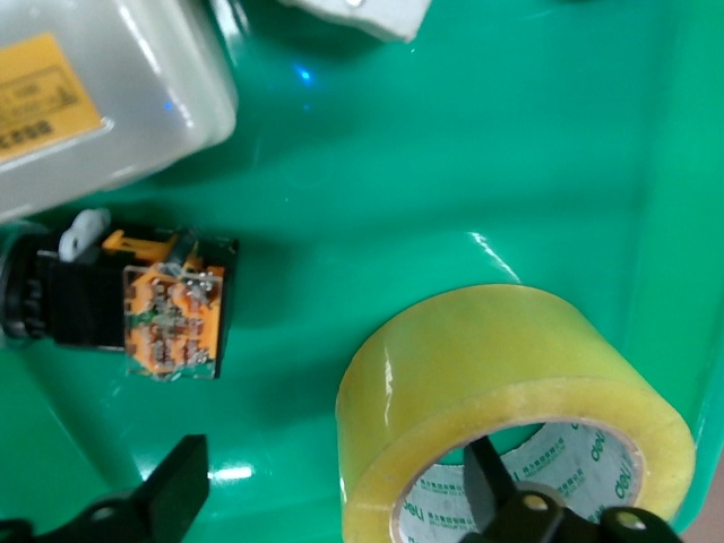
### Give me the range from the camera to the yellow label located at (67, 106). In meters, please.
approximately 0.071 meters

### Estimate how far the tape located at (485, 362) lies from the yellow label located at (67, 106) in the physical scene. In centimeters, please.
approximately 11.1 centimeters

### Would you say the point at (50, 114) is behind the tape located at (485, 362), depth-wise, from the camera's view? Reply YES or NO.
NO

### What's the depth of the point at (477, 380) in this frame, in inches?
approximately 4.7 inches

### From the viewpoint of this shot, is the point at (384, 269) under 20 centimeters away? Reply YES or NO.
YES

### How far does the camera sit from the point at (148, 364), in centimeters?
approximately 11.9 centimeters

